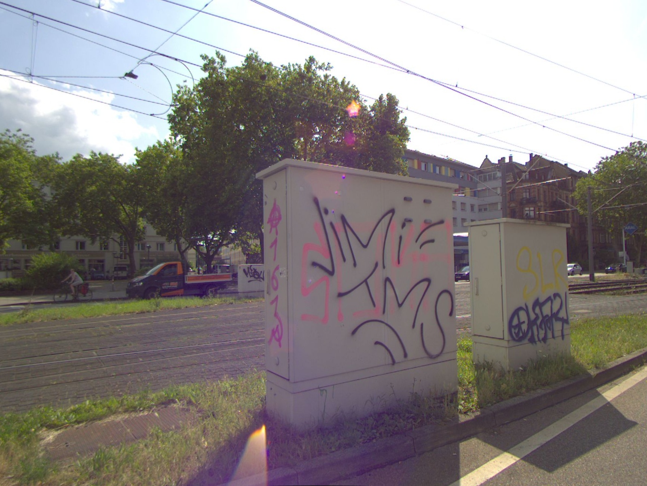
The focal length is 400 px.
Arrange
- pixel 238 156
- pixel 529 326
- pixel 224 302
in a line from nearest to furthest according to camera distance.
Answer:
1. pixel 529 326
2. pixel 224 302
3. pixel 238 156

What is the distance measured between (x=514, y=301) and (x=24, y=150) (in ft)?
190

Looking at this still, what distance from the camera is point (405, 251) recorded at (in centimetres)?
386

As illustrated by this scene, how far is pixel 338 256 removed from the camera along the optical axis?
338cm

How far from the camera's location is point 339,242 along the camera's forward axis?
346 cm

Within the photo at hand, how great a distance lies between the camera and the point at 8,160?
1673 inches

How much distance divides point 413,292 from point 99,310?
1116 centimetres

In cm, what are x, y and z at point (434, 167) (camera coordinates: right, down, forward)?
(1929, -1249, 6924)

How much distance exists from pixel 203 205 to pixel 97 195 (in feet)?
82.0

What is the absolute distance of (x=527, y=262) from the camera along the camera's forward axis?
513 centimetres

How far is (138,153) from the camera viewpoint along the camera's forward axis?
2114 inches

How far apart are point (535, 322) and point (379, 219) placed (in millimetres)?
2872

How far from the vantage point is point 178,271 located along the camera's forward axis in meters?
20.1

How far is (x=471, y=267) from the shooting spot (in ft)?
16.8

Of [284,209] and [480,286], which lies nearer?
[284,209]

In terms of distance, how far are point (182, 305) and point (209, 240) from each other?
46.5 m

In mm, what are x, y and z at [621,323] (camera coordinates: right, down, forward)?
(6024, 1557, 8072)

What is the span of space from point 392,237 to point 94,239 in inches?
3176

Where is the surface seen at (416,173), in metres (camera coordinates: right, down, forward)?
(15.21, -10.96, 65.41)

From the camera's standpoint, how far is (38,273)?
2405 cm

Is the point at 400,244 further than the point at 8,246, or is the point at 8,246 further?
the point at 8,246

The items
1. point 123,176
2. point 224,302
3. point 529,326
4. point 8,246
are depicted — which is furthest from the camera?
point 8,246

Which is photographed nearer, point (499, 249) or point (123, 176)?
point (499, 249)
